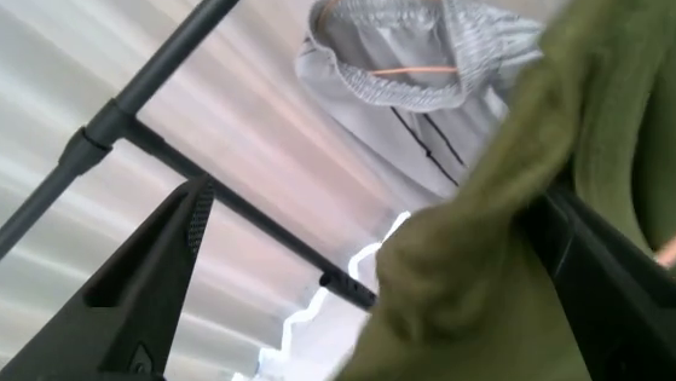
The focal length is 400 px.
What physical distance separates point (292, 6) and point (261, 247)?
0.77 meters

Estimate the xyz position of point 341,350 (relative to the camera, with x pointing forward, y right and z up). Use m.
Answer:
(1.422, 0.013, -0.584)

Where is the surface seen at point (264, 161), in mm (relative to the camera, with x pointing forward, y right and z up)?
(1193, -225, 88)

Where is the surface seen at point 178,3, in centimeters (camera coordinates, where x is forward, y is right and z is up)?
(86.5, -35.5, 41.7)

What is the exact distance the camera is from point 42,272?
1074 millimetres

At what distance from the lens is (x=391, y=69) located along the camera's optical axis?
1.647ft

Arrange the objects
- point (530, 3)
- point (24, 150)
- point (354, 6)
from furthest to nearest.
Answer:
point (530, 3), point (24, 150), point (354, 6)

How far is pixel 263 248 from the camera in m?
1.35

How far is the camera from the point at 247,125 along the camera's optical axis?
3.644 feet

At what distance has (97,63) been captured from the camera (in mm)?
867

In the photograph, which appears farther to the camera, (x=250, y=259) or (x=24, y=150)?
(x=250, y=259)

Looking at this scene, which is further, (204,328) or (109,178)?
(204,328)

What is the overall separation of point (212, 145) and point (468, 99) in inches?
32.36

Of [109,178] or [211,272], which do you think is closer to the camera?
[109,178]

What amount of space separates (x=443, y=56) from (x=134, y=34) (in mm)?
730

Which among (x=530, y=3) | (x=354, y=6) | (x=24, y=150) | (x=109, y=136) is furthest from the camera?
(x=530, y=3)

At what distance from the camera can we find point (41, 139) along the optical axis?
2.940 ft

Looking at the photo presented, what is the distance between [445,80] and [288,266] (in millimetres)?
1091

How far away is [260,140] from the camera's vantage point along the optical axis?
1.15 meters

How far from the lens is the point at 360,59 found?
1.672 feet

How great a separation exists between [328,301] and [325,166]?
2.010 ft

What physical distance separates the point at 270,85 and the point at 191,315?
0.84 metres

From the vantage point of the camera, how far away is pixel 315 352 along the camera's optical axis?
149.9 centimetres
